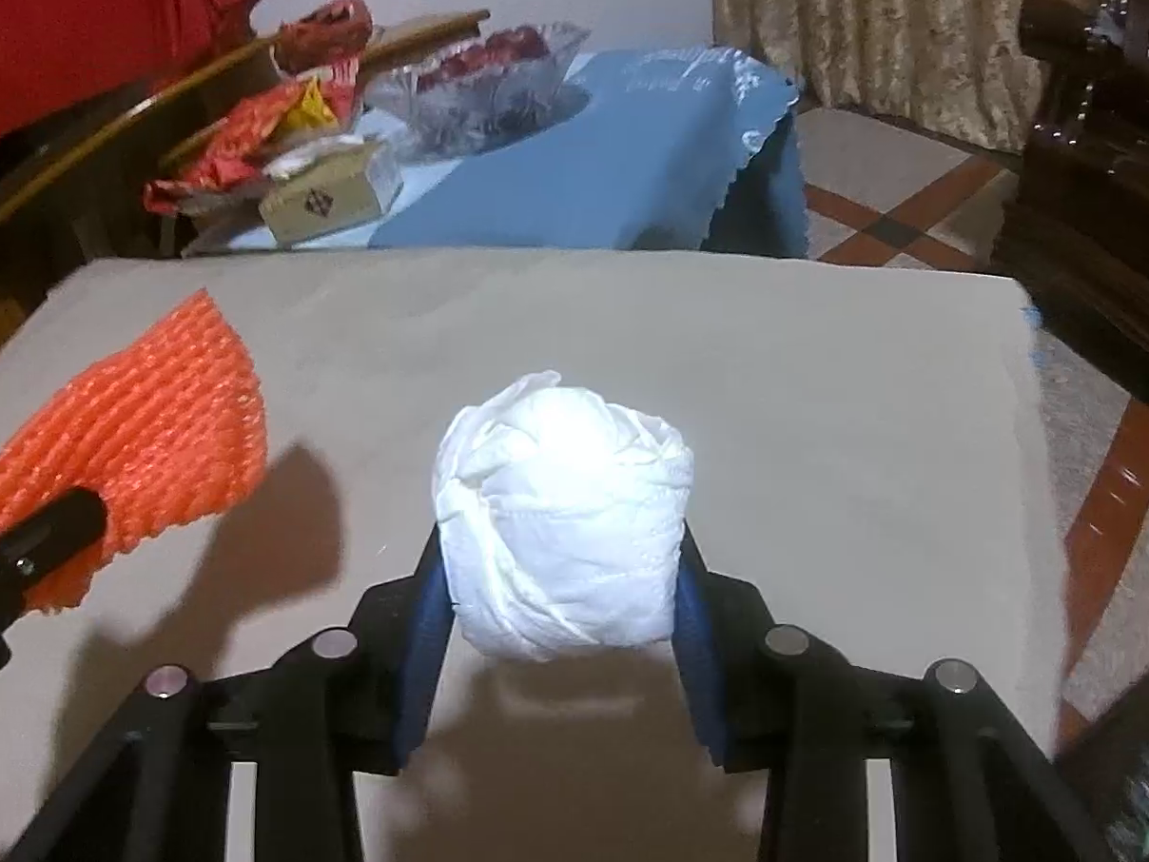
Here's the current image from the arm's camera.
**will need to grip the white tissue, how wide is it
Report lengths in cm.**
5.1

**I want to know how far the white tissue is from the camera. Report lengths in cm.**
10.8

